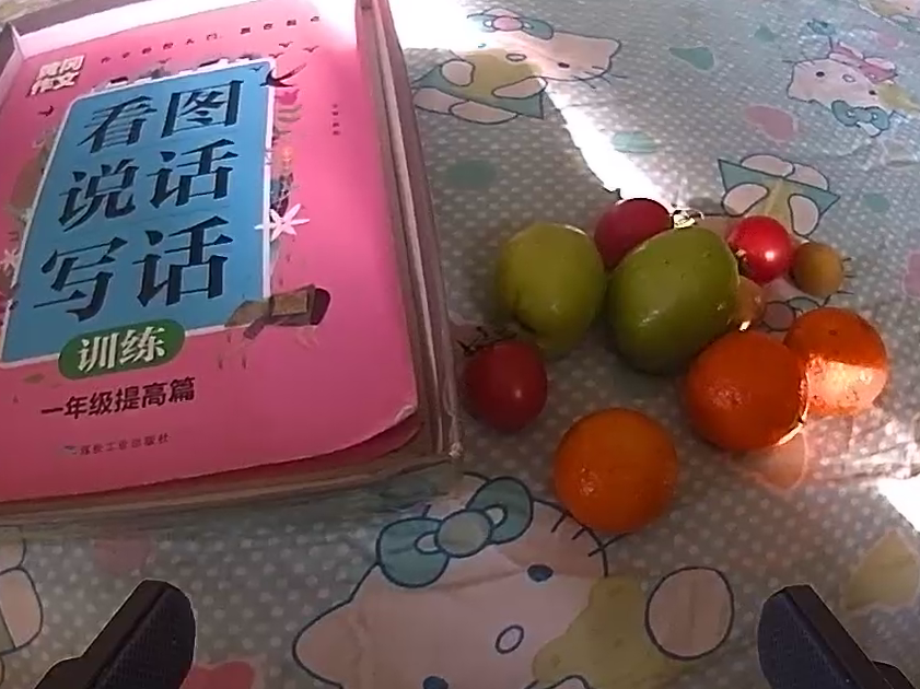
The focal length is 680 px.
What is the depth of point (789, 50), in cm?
36.3
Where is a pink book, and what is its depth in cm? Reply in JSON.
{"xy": [164, 280], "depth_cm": 23.4}
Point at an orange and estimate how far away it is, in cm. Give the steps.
Location: (614, 473)
Edge pixels: (552, 470), (677, 470)
Span in pixels = 677 − 552 = 125 px
Real span ≈ 3.9 cm
Depth = focal length × real span ÷ span in pixels = 680 × 3.9 ÷ 125 = 21.2 cm
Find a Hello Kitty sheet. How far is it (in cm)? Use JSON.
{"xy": [462, 675], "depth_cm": 19.2}
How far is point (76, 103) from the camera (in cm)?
28.2
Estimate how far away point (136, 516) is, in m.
0.199
